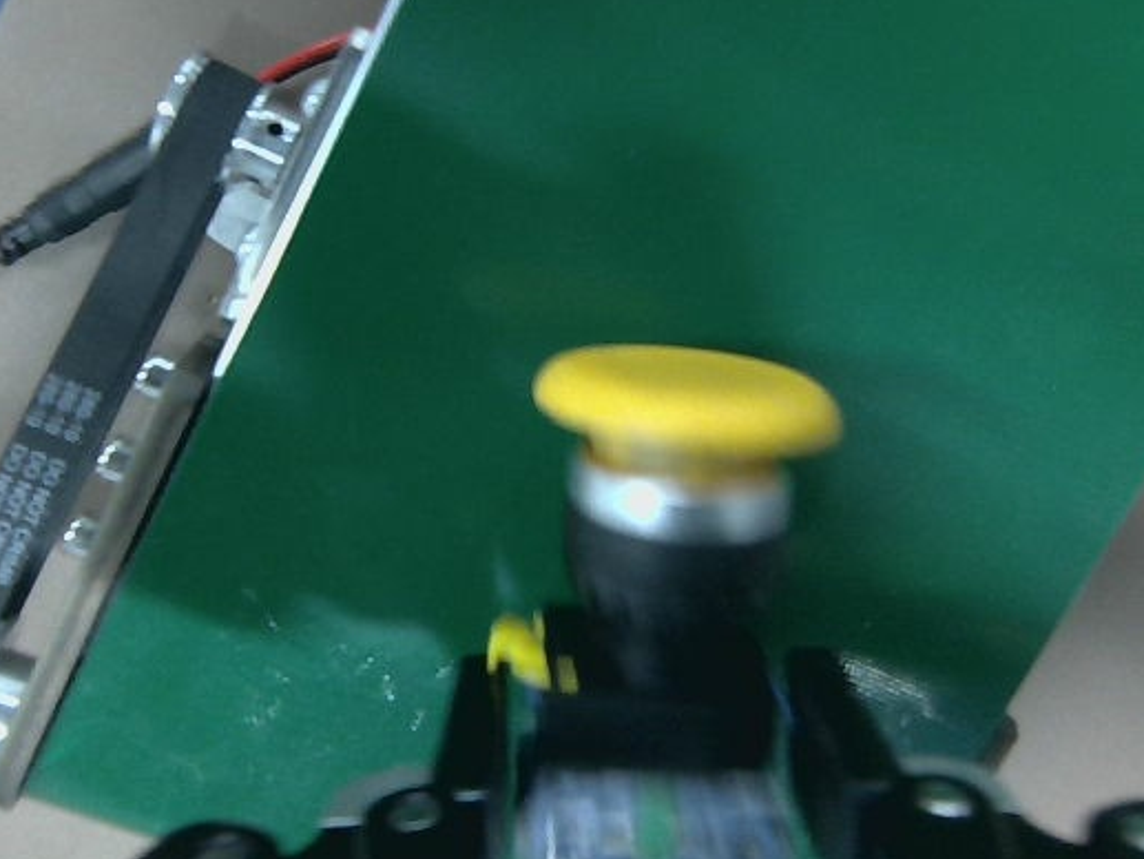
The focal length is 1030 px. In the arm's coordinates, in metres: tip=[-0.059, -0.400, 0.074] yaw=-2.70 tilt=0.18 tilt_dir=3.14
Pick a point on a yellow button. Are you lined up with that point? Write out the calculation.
Yellow button: at (700, 406)
Spot straight below the gripper: (630, 677)
Gap right in the picture ≈ 0.006 m
Gap up in the picture ≈ 0.052 m
Picture right, in the arm's axes = (cos(yaw), sin(yaw)) = (cos(-2.70), sin(-2.70)) = (-0.904, -0.427)
Picture up, in the arm's axes = (-sin(yaw), cos(yaw)) = (0.427, -0.904)
Move = gap right × picture right + gap up × picture up = 0.006 × (-0.904, -0.427) + 0.052 × (0.427, -0.904) = (0.017, -0.050) m
New position = tip + move = (-0.059, -0.400) + (0.017, -0.050) = (-0.042, -0.450) m
Distance to move = √(0.017² + (-0.050)²) = 0.053 m
Lined up (within 0.02 m)? 0.053 ≥ 0.02, so no
